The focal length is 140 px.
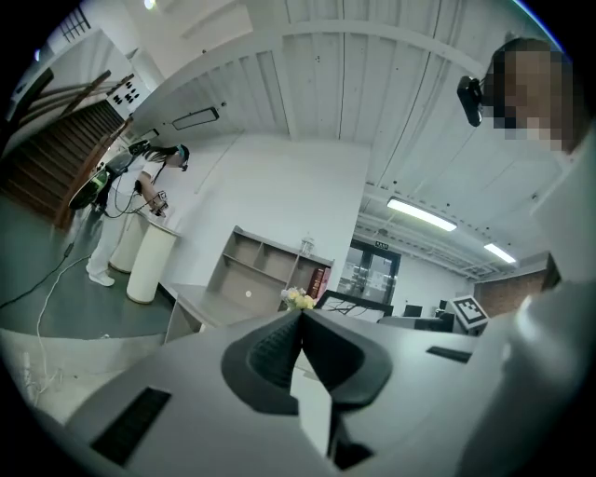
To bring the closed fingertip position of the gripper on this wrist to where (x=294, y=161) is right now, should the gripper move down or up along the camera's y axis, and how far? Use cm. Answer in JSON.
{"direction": "up", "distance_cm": 96.1}

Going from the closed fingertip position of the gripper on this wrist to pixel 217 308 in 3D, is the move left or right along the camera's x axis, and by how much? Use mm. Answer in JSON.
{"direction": "left", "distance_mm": 530}

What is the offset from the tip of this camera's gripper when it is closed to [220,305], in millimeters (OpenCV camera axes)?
(-553, 407, 749)

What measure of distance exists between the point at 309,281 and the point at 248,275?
1.691 feet

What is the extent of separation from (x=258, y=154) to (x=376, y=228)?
272.0 cm

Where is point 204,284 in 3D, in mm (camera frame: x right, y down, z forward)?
(-884, 427, 1150)

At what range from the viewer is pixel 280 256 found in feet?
3.770

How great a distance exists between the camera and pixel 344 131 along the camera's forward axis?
1.451 metres

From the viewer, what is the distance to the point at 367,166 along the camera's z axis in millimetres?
1375

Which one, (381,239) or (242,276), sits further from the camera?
(381,239)

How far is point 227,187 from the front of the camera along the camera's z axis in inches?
59.45

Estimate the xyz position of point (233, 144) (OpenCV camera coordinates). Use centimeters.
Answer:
(-101.2, -148.2, 183.8)

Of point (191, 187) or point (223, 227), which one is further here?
point (191, 187)

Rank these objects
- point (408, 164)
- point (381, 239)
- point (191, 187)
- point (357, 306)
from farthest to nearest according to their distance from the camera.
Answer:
point (381, 239) > point (191, 187) > point (408, 164) > point (357, 306)

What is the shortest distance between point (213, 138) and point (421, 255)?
5391mm

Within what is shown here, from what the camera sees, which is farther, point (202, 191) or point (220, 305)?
point (202, 191)

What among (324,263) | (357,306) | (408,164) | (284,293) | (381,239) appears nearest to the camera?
(357,306)

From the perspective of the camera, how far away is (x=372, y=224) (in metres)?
2.718

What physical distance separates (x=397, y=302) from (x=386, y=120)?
3.809 meters

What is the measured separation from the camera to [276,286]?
42.27 inches

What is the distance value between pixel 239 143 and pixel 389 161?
2193mm

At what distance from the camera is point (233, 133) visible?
6.491ft

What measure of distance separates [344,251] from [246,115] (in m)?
2.290

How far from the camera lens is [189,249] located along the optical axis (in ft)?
4.268

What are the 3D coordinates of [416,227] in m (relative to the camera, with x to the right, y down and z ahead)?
(2.410, -0.239, 2.352)

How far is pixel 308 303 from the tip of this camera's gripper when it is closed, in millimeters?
701

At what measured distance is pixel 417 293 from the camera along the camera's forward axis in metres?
2.944
